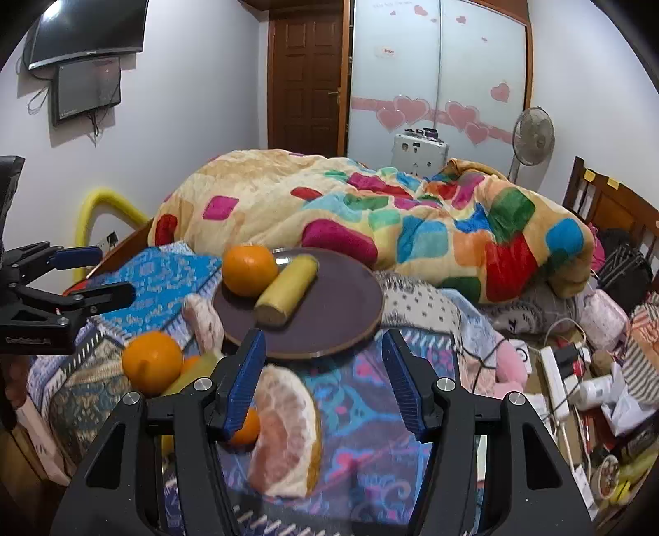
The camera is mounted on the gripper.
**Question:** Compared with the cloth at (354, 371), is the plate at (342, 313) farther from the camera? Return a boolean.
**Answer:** true

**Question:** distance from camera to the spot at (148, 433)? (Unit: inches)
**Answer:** About 2 in.

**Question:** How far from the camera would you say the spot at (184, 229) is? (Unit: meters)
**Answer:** Estimated at 0.65 m.

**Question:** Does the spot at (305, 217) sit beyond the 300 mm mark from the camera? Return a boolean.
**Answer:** true

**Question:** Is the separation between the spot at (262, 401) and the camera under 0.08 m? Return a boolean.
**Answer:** false

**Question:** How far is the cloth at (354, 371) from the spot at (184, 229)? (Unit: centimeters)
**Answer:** Estimated: 64 cm.

